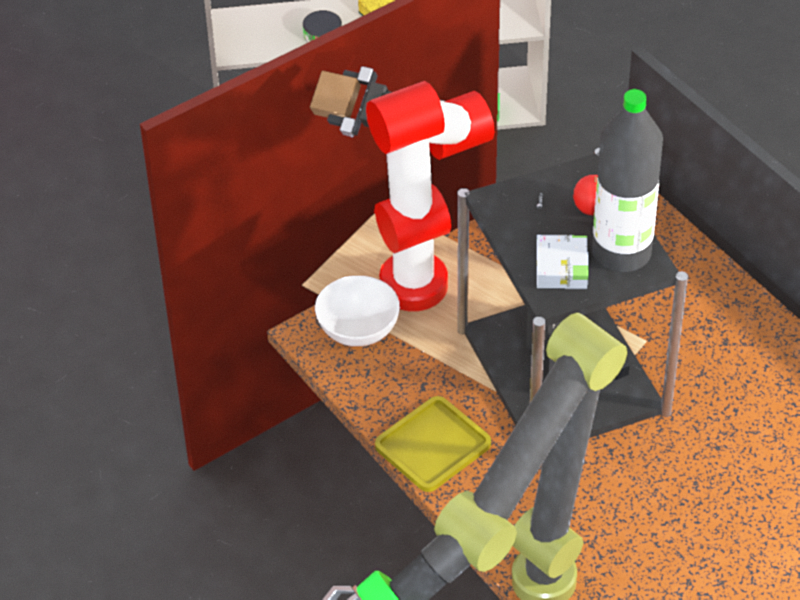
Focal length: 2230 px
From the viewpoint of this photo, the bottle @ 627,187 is 315 centimeters away.
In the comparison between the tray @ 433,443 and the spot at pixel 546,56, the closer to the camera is the tray @ 433,443.
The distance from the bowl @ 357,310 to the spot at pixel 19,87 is 172 centimeters.
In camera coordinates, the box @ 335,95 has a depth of 370 centimeters.
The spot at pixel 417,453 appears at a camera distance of 346 centimeters.
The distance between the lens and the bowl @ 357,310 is 366 centimeters.
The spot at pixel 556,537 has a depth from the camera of 318 centimeters.
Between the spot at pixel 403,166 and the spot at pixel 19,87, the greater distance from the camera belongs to the spot at pixel 19,87.
